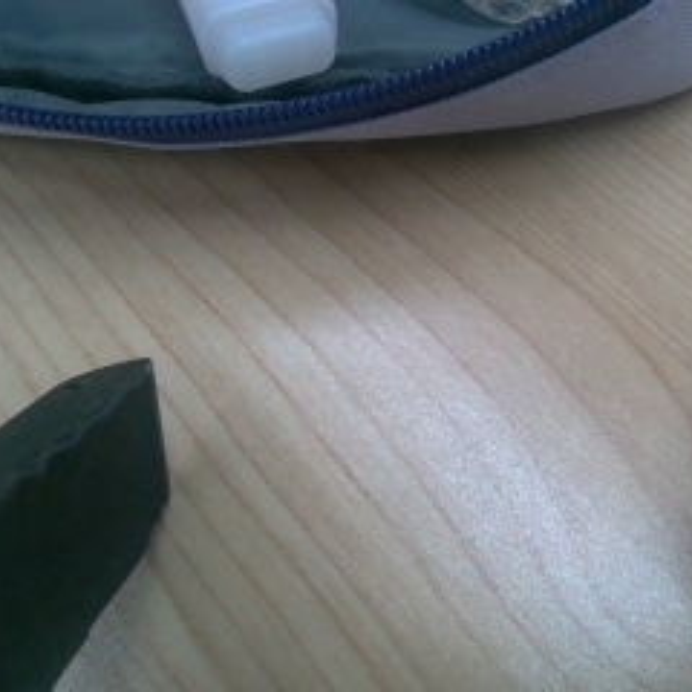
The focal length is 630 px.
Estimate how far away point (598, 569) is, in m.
0.091
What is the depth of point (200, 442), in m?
0.100
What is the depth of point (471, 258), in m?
0.115
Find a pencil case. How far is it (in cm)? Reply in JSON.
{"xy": [38, 67], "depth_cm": 12.3}
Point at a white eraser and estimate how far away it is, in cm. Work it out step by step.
Location: (263, 38)
Edge pixels: (200, 46), (335, 46)
Apparent span = 335 - 200 = 135 px
True span ≈ 2.4 cm
Distance from the camera = focal length · true span / apparent span = 630 · 2.4 / 135 = 11.2 cm
